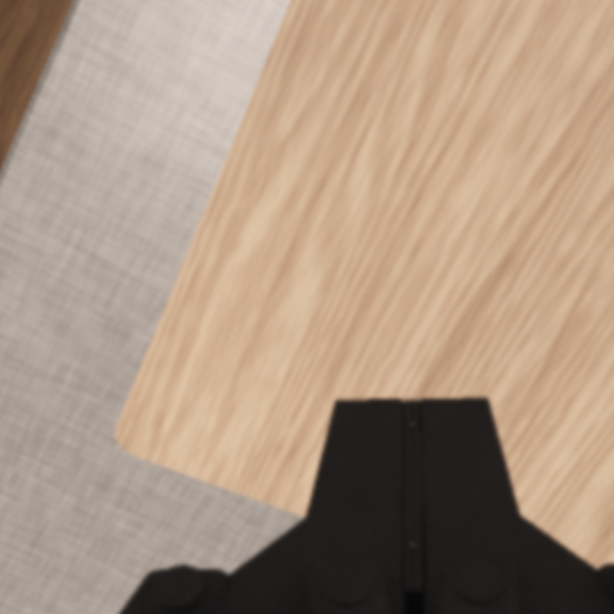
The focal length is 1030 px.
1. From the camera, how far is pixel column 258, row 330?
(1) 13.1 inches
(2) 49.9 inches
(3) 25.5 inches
1
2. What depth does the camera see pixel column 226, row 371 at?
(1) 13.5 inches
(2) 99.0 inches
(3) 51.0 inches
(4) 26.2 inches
1
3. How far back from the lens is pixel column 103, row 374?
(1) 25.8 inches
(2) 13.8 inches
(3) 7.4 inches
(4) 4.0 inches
2
